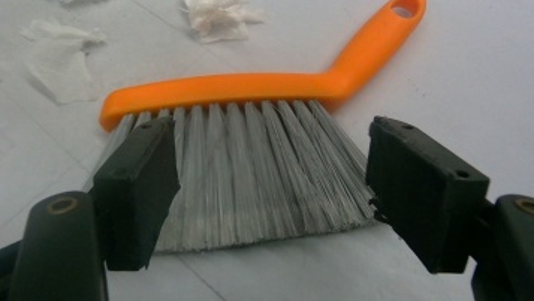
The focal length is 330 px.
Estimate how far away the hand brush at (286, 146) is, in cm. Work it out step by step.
Physical size ≈ 7.6 cm
Edges: (262, 74), (316, 232)
Size in pixels = √((316 - 262)² + (232 - 74)²) = 167 px
Depth = focal length × physical size / size in pixels = 330 × 7.6 / 167 = 15.0 cm
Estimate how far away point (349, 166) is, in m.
0.14
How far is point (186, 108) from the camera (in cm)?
15.5
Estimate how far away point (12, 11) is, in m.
0.20
